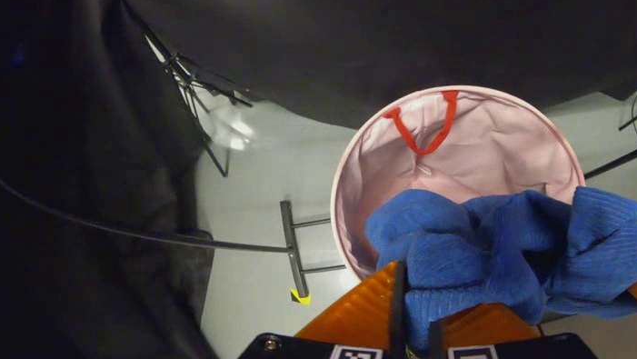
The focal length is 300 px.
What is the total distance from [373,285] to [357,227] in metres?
0.271

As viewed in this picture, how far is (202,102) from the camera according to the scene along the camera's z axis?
1035mm

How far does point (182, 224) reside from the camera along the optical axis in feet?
3.120

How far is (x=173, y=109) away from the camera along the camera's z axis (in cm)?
81.0

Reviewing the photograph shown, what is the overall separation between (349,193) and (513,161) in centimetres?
31.3

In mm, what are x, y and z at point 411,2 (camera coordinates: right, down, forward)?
(129, -332, 379)

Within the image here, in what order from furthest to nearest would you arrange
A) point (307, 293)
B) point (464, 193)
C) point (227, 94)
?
point (227, 94) > point (307, 293) > point (464, 193)

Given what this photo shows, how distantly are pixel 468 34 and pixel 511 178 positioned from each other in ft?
1.083

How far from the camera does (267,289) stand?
2.873 feet

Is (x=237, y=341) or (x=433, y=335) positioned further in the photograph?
(x=237, y=341)

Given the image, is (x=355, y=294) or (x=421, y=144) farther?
(x=421, y=144)

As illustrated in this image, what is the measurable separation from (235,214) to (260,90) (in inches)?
18.19

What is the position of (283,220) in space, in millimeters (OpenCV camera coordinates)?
(-110, 140, 881)

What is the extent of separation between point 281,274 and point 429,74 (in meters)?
0.759

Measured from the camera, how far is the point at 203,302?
950mm

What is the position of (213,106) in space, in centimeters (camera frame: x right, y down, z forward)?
(-44.6, -31.1, 111.0)

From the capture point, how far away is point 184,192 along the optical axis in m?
0.991

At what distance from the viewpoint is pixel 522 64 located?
449 mm

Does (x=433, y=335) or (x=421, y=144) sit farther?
(x=421, y=144)

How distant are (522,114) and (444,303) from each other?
0.380m

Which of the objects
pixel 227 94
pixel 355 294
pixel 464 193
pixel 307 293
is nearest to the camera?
pixel 355 294

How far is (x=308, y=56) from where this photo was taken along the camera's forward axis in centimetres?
57.1

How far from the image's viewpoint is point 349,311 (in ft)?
0.362
